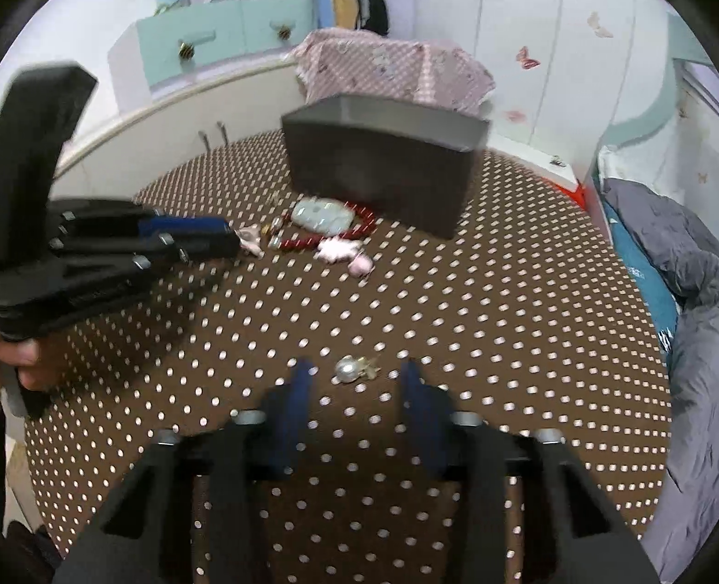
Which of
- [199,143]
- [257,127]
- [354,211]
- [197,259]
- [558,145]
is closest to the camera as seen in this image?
[197,259]

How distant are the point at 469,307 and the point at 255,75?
0.949 meters

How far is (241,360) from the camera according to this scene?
0.134 meters

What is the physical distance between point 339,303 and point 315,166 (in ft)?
0.366

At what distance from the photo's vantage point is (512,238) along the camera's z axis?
192mm

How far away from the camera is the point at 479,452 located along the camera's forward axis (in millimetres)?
60

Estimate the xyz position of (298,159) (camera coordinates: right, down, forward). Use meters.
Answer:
(-0.046, -0.103, 0.200)

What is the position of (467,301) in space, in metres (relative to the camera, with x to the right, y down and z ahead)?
(0.063, 0.005, 0.156)

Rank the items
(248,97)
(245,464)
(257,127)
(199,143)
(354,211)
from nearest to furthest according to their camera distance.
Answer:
1. (245,464)
2. (354,211)
3. (199,143)
4. (248,97)
5. (257,127)

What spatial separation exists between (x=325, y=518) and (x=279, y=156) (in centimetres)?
31.5

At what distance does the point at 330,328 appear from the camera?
5.72 inches

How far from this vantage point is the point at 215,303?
0.510 ft

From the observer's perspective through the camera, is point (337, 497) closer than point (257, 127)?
Yes

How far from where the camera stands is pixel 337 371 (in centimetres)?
12.5

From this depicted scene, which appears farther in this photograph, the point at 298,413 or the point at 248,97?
the point at 248,97

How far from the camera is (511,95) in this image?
3.468ft

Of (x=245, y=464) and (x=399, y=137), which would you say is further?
(x=399, y=137)

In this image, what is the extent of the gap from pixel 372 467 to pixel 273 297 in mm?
105

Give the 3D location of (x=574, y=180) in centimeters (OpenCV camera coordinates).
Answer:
(100.4, -52.3, 97.1)

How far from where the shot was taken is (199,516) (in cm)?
8.0

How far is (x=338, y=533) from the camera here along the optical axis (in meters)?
0.083

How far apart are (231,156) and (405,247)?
0.826 feet

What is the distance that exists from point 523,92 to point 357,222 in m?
1.518
